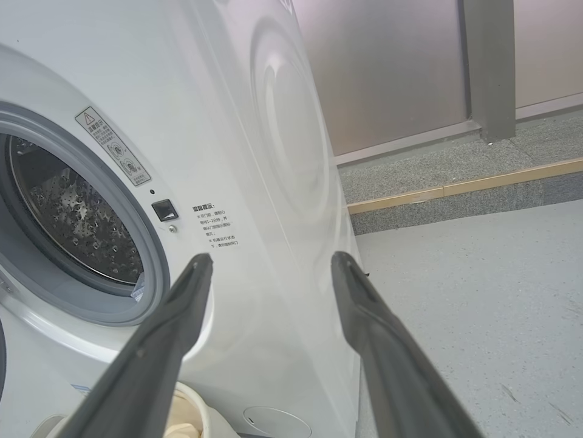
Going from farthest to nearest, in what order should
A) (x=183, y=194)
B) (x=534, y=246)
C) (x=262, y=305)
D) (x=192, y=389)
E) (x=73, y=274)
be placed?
(x=534, y=246) → (x=73, y=274) → (x=192, y=389) → (x=262, y=305) → (x=183, y=194)

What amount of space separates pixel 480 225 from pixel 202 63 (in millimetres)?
880

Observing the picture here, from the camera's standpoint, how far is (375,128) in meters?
1.146

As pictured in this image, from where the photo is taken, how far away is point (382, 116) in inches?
44.17

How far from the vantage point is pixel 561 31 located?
0.899m

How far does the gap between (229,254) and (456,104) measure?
1109 mm

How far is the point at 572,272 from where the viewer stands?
2.163 feet

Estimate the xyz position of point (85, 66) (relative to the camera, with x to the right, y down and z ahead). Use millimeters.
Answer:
(-162, -120, 220)

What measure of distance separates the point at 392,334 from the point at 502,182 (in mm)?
959

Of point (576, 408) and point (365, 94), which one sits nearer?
point (576, 408)

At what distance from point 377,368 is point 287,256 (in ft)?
0.836

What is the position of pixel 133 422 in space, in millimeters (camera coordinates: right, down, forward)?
(-31, 39, 55)

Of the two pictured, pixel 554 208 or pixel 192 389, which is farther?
pixel 554 208

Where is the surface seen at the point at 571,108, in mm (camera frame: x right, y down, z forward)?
(898, -355, 979)

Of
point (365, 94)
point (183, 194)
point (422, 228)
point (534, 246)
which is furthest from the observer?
point (365, 94)

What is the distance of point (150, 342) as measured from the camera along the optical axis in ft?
0.225

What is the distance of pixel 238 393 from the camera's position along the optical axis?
0.432 m

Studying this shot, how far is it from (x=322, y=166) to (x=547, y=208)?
0.708 metres

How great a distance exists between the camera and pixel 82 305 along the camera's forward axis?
466 millimetres

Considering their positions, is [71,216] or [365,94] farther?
[365,94]

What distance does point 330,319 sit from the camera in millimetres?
441

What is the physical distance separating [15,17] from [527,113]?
1.278m

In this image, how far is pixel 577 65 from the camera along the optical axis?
0.934 m
